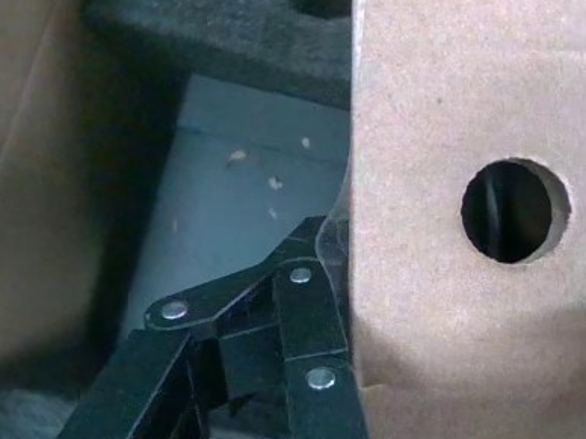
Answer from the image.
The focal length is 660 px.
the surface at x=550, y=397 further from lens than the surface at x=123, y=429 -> yes
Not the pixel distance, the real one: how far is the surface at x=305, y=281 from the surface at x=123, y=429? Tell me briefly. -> Estimated: 4.0 centimeters.
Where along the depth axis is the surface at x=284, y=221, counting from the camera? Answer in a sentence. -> It's 49.5 centimeters away.
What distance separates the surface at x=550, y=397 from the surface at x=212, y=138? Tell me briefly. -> About 41.0 centimeters apart.
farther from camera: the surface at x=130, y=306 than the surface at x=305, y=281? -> yes
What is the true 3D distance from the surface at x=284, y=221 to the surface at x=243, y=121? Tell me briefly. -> Close to 7.8 centimeters.
